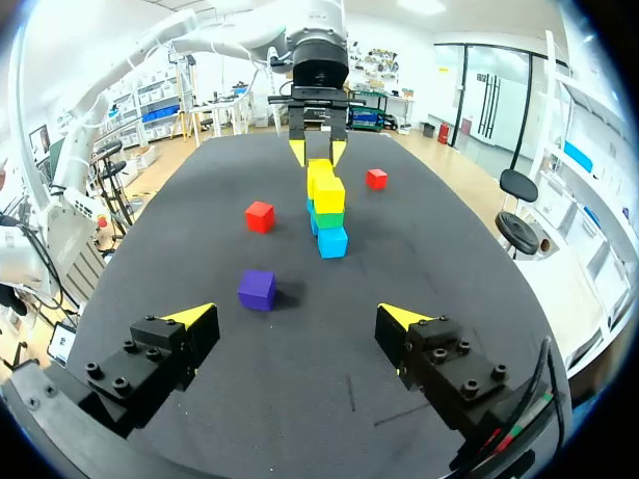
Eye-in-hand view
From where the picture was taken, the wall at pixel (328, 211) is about 24.2 centimeters away.
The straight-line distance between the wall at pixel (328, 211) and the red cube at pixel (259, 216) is 9.9 centimeters.
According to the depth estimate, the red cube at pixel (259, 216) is 28.2 centimeters from the camera.
